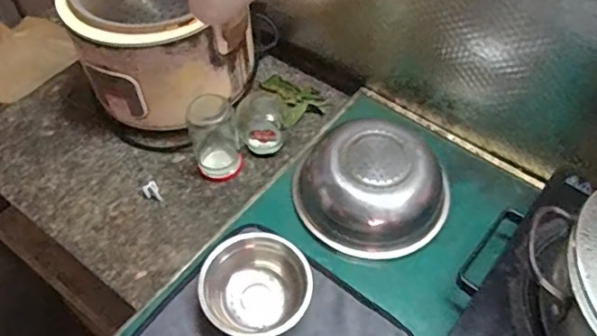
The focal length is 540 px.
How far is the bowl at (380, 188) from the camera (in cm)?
72.9
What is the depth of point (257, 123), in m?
0.77
